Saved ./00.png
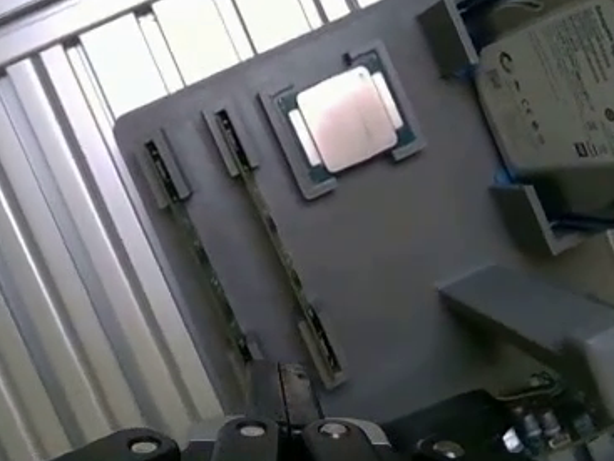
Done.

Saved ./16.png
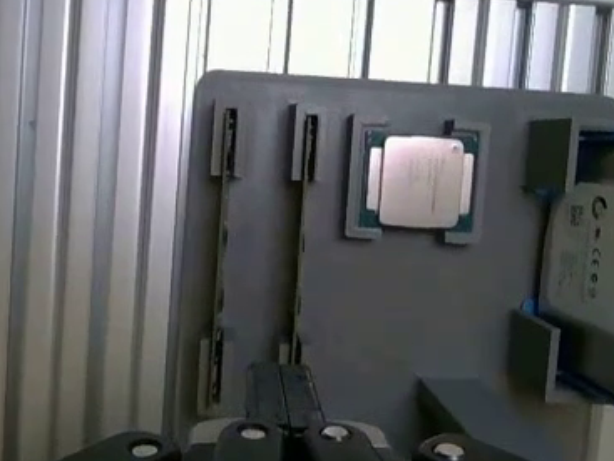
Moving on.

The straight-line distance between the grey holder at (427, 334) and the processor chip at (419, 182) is 77 mm.
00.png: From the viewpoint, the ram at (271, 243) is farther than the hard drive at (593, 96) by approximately 79 mm.
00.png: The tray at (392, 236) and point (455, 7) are 112 mm apart.
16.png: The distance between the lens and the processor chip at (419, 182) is 313 mm.
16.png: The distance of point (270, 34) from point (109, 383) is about 189 mm.
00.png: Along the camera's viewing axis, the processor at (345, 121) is 315 mm out.
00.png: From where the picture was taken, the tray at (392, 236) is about 337 mm away.
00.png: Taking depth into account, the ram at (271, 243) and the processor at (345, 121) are 70 mm apart.
